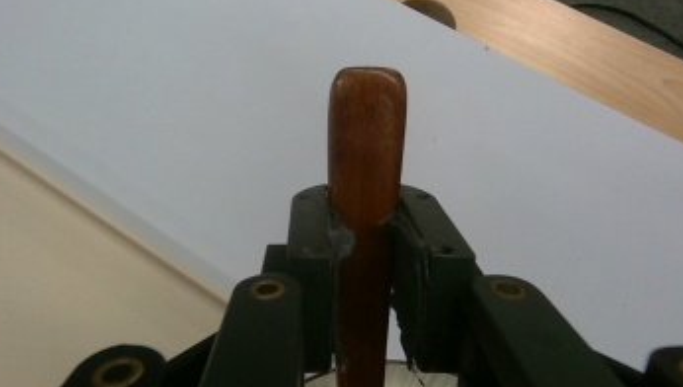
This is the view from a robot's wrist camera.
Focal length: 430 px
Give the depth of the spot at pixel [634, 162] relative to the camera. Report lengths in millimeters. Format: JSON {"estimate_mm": 278}
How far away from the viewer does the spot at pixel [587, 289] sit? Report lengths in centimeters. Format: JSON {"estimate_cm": 24.6}
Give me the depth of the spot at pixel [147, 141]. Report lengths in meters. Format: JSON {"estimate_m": 0.251}
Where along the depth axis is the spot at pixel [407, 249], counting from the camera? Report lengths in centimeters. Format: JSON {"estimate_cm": 8.5}
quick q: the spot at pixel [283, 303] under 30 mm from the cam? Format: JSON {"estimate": false}
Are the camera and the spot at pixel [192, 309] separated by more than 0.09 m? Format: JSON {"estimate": true}
